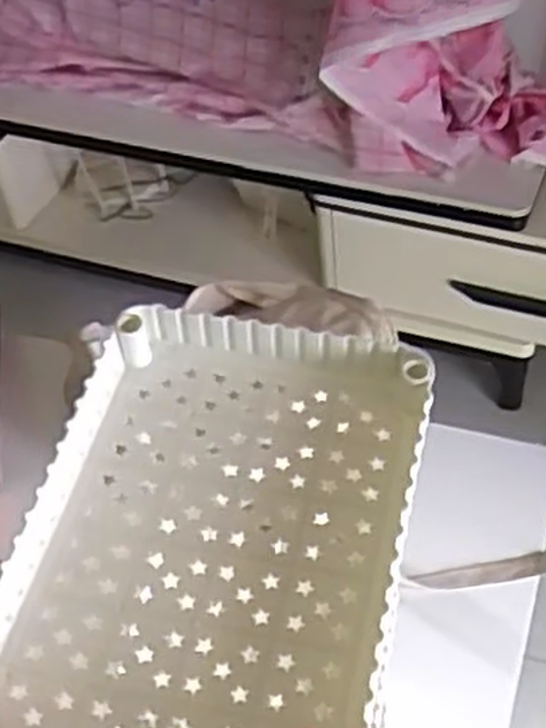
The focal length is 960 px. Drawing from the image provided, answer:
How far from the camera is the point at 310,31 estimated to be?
5.060 feet

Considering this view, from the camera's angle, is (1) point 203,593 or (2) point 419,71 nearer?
(1) point 203,593

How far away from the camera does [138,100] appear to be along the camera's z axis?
5.719ft

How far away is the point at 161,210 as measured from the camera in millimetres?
1997

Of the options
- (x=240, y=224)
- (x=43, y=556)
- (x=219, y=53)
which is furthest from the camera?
(x=240, y=224)

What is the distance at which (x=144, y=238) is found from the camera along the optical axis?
2014mm

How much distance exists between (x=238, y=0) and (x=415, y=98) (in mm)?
330

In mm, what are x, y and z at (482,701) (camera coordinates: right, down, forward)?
(220, 356, 988)

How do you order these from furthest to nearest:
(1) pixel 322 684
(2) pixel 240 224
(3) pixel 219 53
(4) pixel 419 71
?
(2) pixel 240 224, (3) pixel 219 53, (4) pixel 419 71, (1) pixel 322 684

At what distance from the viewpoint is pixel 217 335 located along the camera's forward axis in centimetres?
60.5

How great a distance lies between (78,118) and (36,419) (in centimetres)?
70.8

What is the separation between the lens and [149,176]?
1990 mm

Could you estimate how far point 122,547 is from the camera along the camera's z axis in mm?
529

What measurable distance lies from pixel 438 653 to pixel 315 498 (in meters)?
0.533

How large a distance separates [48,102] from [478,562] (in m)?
1.206

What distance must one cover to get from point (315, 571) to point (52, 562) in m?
0.143

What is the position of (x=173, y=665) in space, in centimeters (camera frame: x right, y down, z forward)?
(-5.0, 15.3, 48.3)

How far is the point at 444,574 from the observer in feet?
3.408

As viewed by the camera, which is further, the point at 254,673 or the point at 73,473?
the point at 73,473

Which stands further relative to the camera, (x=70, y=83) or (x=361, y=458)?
(x=70, y=83)

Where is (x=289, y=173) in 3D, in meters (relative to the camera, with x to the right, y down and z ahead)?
(0.028, -0.314, 1.620)

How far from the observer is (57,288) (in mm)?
2192

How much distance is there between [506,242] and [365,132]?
0.932ft
